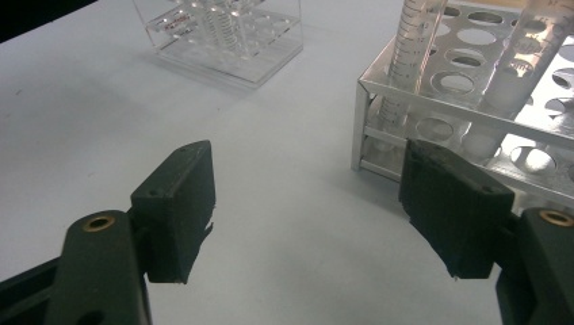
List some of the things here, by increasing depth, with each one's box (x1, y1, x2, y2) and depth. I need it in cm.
- clear plastic test tube: [463, 0, 574, 162], 10.2 cm
- clear plastic test tube: [376, 0, 447, 150], 11.8 cm
- metal test tube rack: [352, 4, 574, 211], 13.1 cm
- clear acrylic tube rack: [133, 0, 303, 87], 24.0 cm
- clear plastic test tube: [187, 0, 238, 51], 25.4 cm

